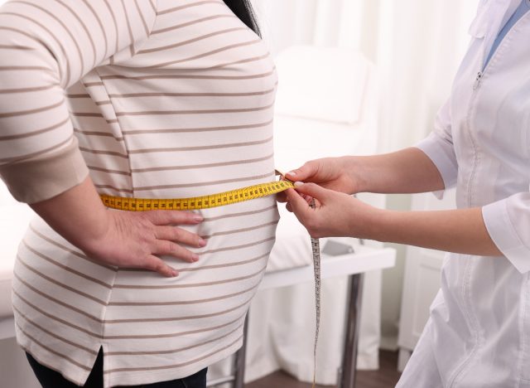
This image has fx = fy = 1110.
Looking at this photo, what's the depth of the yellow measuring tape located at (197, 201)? 165 cm
